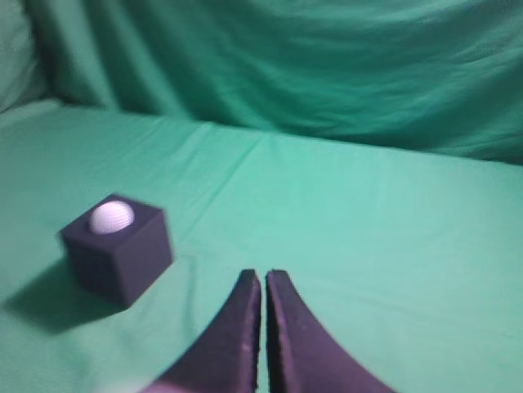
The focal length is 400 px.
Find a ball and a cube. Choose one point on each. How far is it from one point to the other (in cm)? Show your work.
Ball: pixel (111, 219), depth ≈ 43.1 cm
Cube: pixel (119, 250), depth ≈ 40.6 cm
Difference across the image ≈ 3.4 cm
Depth difference = 43.1 - 40.6 = 2.5 cm
Distance = sqrt(difference across the image^2 + depth difference^2) = sqrt(3.4^2 + 2.5^2) = 4.2 cm
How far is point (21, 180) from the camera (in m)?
0.689
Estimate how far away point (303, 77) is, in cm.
73.7
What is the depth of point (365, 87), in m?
0.704
